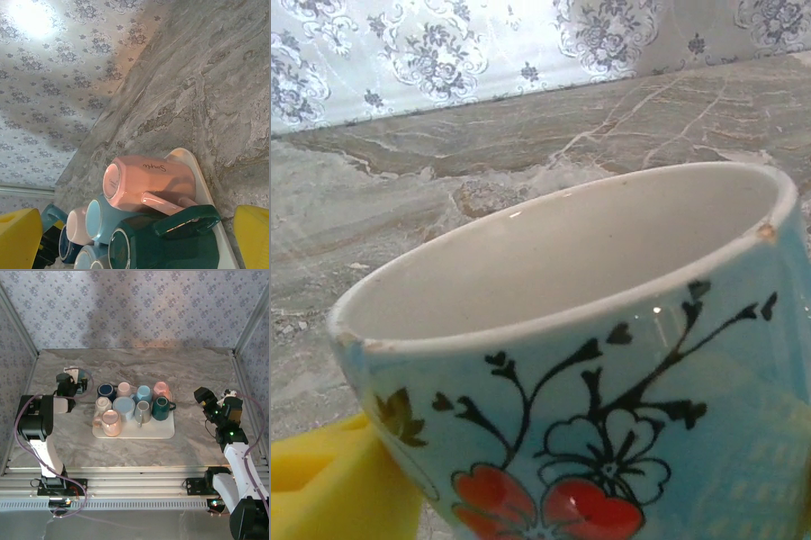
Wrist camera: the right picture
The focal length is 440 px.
How far is the light-blue mug at (576, 429) from the end effector fingertips?
Answer: About 4 centimetres
